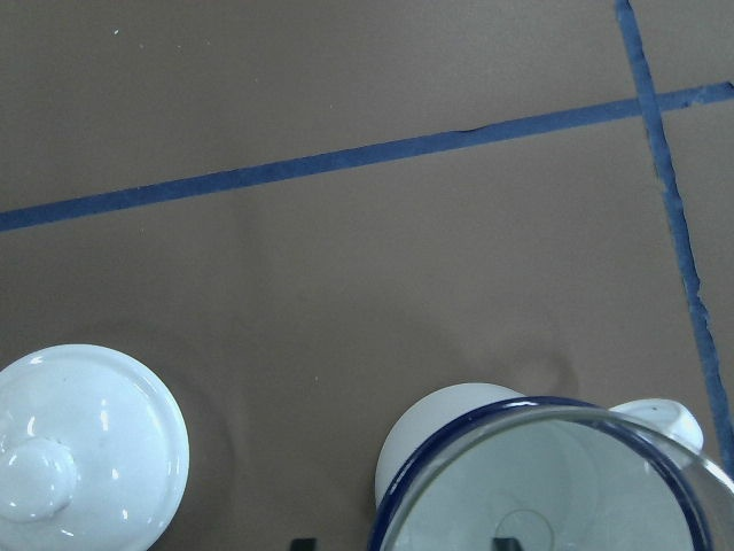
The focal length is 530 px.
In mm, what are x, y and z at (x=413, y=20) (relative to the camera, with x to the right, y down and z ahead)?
(25, -137, 283)

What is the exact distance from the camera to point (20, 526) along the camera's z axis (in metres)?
0.240

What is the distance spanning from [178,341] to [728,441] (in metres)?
0.286

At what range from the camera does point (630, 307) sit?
0.902ft

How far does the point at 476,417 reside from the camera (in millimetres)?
198

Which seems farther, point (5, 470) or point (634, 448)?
point (5, 470)

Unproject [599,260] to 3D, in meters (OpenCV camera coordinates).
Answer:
(0.120, -0.009, 0.276)

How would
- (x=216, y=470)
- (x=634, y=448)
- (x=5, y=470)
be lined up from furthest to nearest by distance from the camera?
(x=216, y=470) → (x=5, y=470) → (x=634, y=448)

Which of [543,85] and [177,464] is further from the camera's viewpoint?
[543,85]

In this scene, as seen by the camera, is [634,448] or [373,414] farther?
[373,414]

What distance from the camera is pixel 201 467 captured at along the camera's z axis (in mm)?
265

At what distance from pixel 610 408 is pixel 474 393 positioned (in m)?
0.072

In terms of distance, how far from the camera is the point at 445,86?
11.04 inches

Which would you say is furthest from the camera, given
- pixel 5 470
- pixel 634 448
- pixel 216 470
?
pixel 216 470

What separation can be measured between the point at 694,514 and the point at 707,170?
0.591ft

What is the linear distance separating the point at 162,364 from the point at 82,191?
0.098 m

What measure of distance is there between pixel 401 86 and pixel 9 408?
249 mm

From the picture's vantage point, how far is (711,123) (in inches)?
11.13

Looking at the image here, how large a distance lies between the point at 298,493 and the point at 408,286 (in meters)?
0.117

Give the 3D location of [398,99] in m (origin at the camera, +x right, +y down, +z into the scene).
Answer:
(0.017, -0.094, 0.279)

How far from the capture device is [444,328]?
0.272 meters

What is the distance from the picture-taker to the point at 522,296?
0.274 m

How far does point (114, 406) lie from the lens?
252 mm
